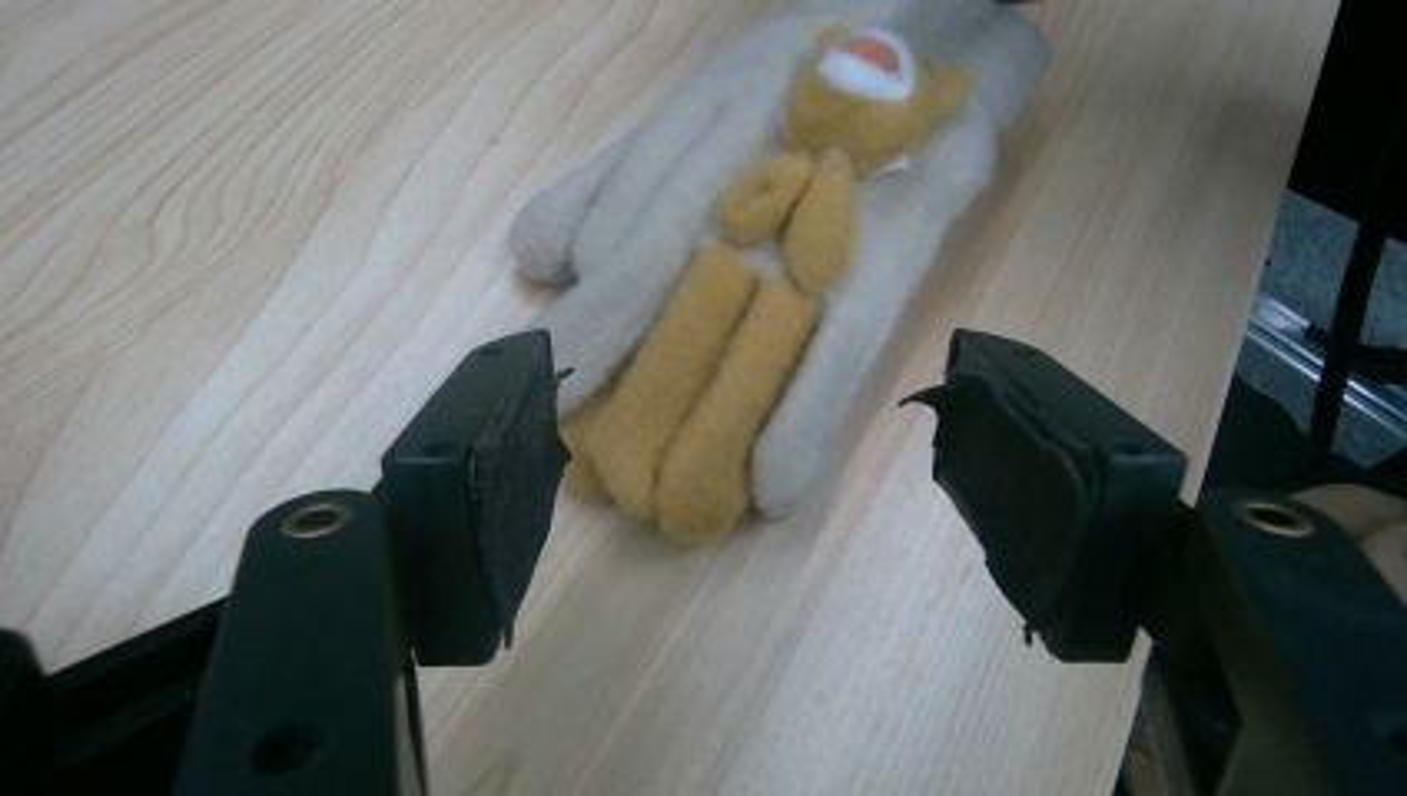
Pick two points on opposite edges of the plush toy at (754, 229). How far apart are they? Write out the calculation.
Physical size ≈ 9.0 cm
Endpoints: (616, 149), (897, 313)
Size in the image = √((897 - 616)² + (313 - 149)²) = 325 px
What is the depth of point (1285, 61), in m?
0.309
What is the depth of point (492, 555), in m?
0.079
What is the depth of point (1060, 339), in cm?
22.6
